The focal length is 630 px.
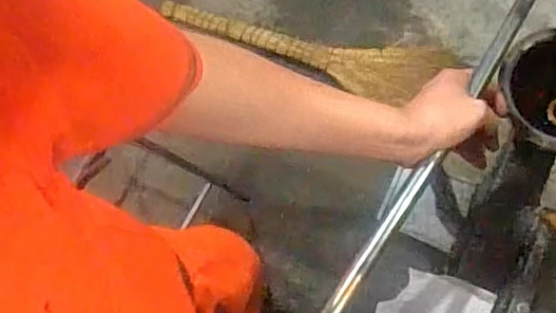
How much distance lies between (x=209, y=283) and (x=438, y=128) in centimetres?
23.5

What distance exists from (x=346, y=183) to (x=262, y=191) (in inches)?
7.22

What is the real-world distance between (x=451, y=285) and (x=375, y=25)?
3.486ft

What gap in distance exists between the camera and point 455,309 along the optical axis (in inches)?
23.64

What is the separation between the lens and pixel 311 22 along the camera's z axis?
5.458ft

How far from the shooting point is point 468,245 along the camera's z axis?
683mm

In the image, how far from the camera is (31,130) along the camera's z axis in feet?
0.835

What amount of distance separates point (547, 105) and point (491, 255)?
0.567ft

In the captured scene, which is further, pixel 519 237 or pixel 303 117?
pixel 519 237

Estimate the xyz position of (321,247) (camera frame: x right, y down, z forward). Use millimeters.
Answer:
(97, 198, 1384)

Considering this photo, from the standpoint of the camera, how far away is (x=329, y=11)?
5.427 feet

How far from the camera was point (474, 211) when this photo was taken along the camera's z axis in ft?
2.223

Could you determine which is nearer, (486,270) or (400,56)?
(486,270)

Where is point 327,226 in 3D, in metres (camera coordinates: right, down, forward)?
(0.111, 0.154, 1.397)

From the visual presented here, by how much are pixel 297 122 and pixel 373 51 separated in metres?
1.092

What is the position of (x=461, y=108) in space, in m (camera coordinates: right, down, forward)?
(0.149, -0.039, 0.499)

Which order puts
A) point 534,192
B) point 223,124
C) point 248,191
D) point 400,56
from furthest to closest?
point 400,56 > point 248,191 > point 534,192 > point 223,124

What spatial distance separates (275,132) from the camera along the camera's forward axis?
1.550 ft

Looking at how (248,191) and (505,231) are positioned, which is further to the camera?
(248,191)

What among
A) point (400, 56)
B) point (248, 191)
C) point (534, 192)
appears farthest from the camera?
point (400, 56)

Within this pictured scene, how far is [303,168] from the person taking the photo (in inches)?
54.95

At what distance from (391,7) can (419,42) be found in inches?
4.67

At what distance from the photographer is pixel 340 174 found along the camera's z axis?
1.388 metres
